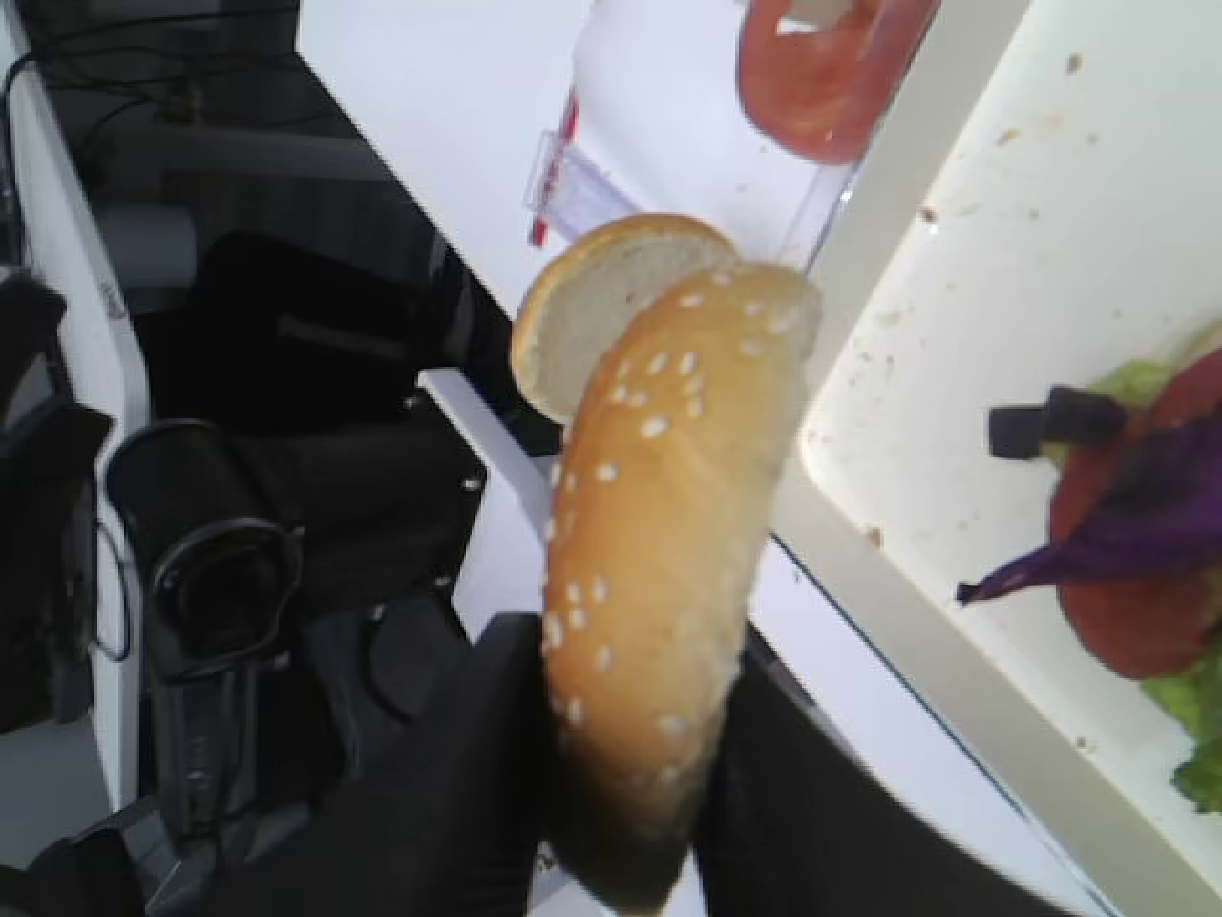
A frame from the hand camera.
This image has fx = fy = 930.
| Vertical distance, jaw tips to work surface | 171 millimetres. |
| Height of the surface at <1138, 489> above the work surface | 40 millimetres. |
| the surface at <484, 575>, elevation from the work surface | 20 millimetres. |
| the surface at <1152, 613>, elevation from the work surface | 35 millimetres. |
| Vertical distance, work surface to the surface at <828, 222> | 19 millimetres. |
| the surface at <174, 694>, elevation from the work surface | 161 millimetres. |
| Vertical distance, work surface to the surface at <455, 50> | 0 millimetres. |
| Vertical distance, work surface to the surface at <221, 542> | 149 millimetres. |
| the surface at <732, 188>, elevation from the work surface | 0 millimetres. |
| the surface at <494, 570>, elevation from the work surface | 18 millimetres. |
